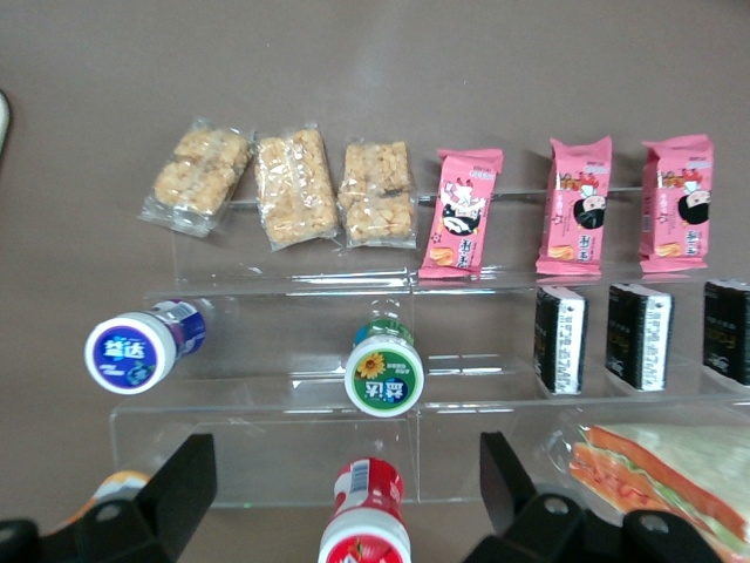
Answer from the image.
- Going straight, would the gripper come within 1 centimetre of the green gum near x=384, y=373?
- No.
- Which way does the green gum near x=384, y=373 have to go in the picture to reach the red canister near x=365, y=534? Up or down?
- Down.
